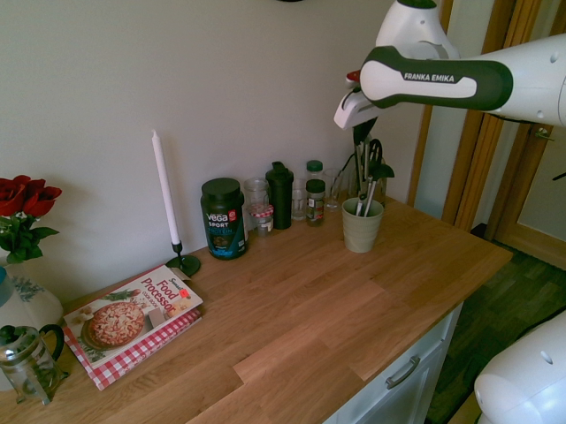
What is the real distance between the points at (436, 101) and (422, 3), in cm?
21.5
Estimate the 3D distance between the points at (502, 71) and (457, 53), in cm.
19.4
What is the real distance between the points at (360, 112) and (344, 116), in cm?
3.9
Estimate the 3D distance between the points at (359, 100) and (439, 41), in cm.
17.7
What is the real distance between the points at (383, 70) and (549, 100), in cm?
23.3
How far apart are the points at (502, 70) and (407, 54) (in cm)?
17.1
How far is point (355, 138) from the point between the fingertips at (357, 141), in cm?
1.6
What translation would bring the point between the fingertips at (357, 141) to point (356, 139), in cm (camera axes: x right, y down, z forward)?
-0.6, -0.3, -1.6
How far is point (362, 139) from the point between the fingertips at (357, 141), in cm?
2.3
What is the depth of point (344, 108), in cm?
73.6
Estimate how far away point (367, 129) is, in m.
0.850
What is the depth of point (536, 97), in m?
0.425
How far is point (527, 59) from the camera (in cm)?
42.3
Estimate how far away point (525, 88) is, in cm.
42.8
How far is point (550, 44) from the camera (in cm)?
41.5
